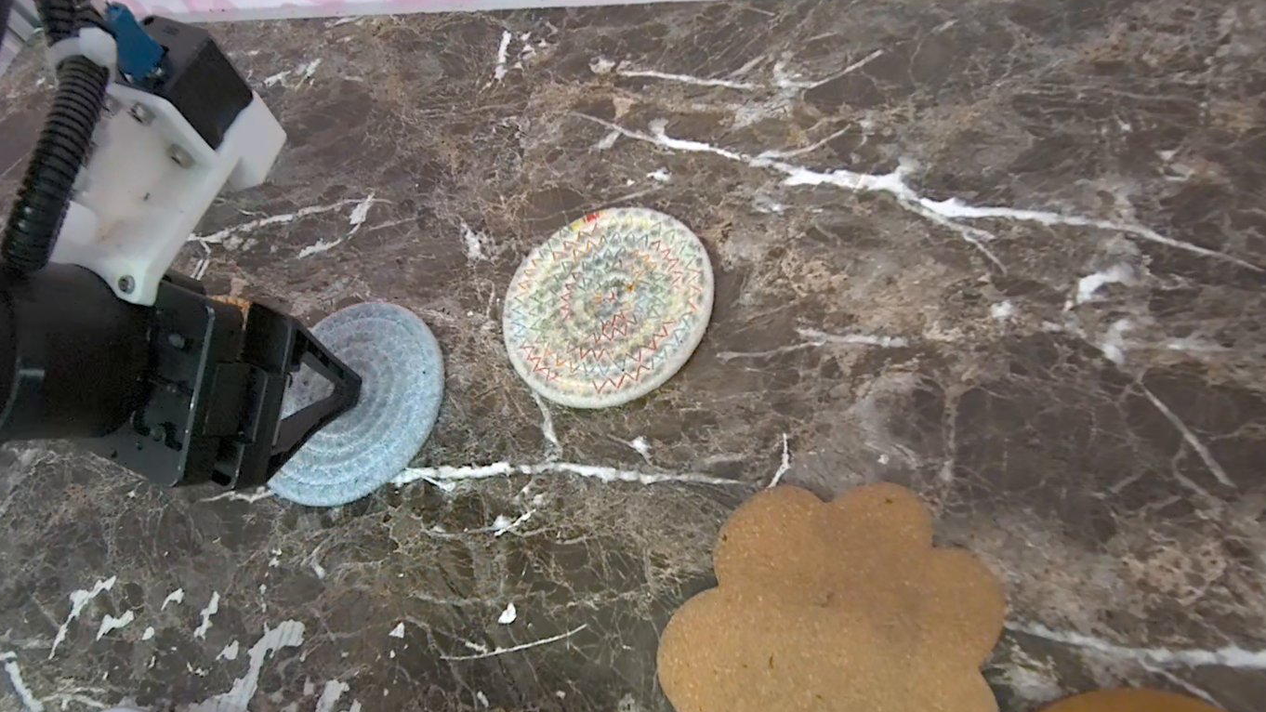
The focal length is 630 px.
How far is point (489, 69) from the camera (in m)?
0.40
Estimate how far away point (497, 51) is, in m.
0.40
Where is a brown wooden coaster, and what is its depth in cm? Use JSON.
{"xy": [824, 687], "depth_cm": 22.8}
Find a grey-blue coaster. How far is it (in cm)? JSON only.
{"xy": [372, 335], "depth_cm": 33.2}
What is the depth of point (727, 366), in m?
0.29
